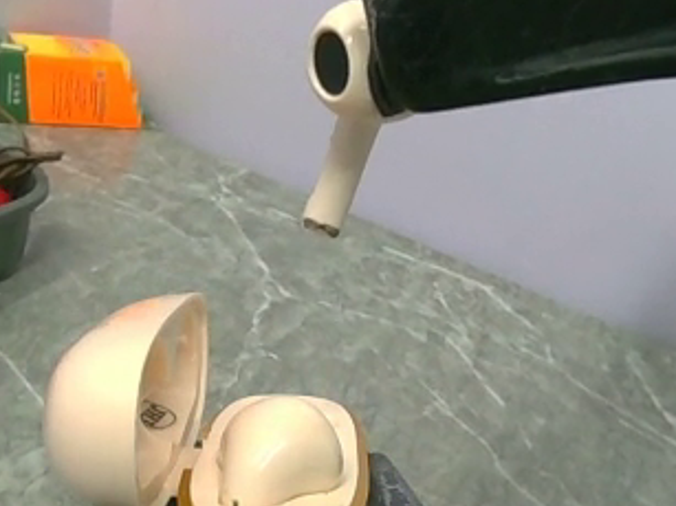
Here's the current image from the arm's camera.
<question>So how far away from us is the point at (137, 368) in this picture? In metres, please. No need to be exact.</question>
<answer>0.10 metres</answer>
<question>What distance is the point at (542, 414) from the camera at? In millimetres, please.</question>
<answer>569 millimetres</answer>
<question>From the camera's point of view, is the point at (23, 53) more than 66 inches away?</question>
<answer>no</answer>
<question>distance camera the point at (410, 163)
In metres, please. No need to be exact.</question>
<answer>0.82 metres</answer>
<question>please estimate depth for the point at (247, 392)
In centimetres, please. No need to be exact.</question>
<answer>52 centimetres</answer>
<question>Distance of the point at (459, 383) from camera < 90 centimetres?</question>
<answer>yes</answer>
